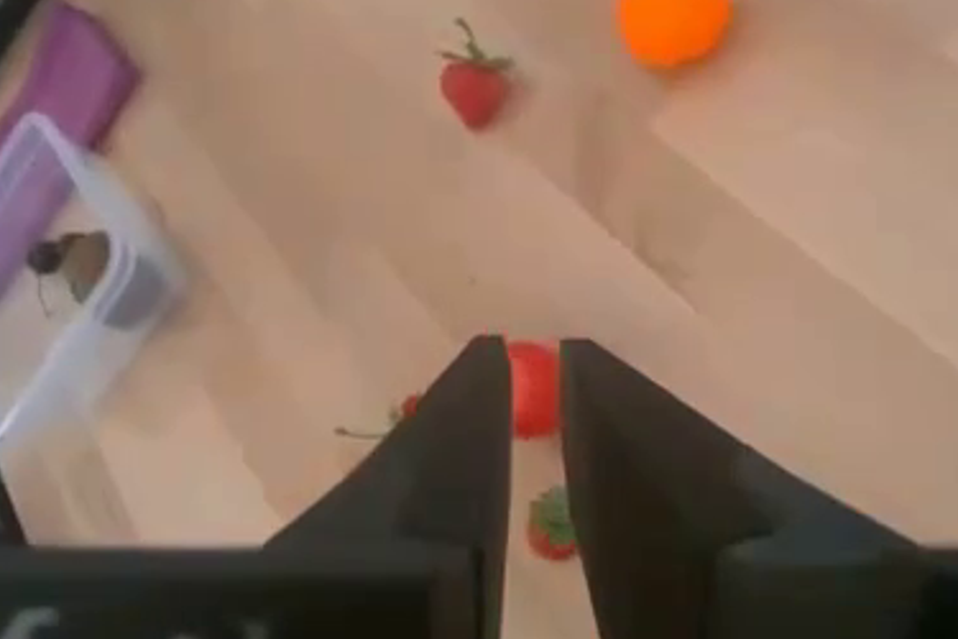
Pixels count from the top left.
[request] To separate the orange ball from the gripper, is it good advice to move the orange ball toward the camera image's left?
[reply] No
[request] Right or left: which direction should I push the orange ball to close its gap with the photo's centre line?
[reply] Left
